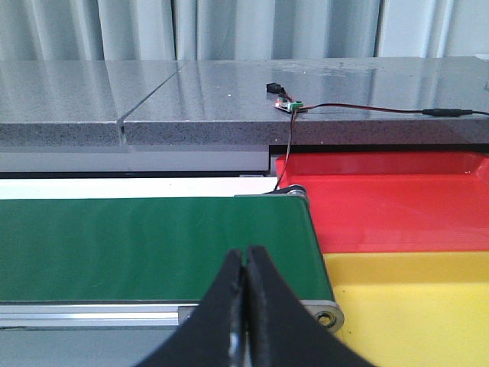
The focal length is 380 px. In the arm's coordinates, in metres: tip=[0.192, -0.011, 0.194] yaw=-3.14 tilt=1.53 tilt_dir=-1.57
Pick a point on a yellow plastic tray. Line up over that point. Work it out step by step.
Yellow plastic tray: pixel (415, 307)
Going straight down, the gripper lands: below the image
Error right in the image ≈ 0.150 m
Error up in the image ≈ 0.177 m
Image right, in the arm's axes = (cos(yaw), sin(yaw)) = (cos(-3.14), sin(-3.14)) = (-1.000, -0.002)
Image up, in the arm's axes = (-sin(yaw), cos(yaw)) = (0.002, -1.000)
Move = error right × image right + error up × image up = 0.150 × (-1.000, -0.002) + 0.177 × (0.002, -1.000) = (-0.150, -0.177) m
New position = tip + move = (0.192, -0.011) + (-0.150, -0.177) = (0.042, -0.188) m
Length of the move = √((-0.150)² + (-0.177)²) = 0.232 m
Lined up to begin with (within 0.02 m)? 0.232 ≥ 0.02, so no
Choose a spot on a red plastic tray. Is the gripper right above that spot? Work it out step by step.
Red plastic tray: pixel (377, 202)
Going straight down, the gripper lands: below the image
Error right in the image ≈ 0.179 m
Error up in the image ≈ 0.372 m
Image right, in the arm's axes = (cos(yaw), sin(yaw)) = (cos(-3.14), sin(-3.14)) = (-1.000, -0.002)
Image up, in the arm's axes = (-sin(yaw), cos(yaw)) = (0.002, -1.000)
Move = error right × image right + error up × image up = 0.179 × (-1.000, -0.002) + 0.372 × (0.002, -1.000) = (-0.178, -0.372) m
New position = tip + move = (0.192, -0.011) + (-0.178, -0.372) = (0.014, -0.383) m
Length of the move = √((-0.178)² + (-0.372)²) = 0.412 m
Lined up (within 0.02 m)? 0.412 ≥ 0.02, so no
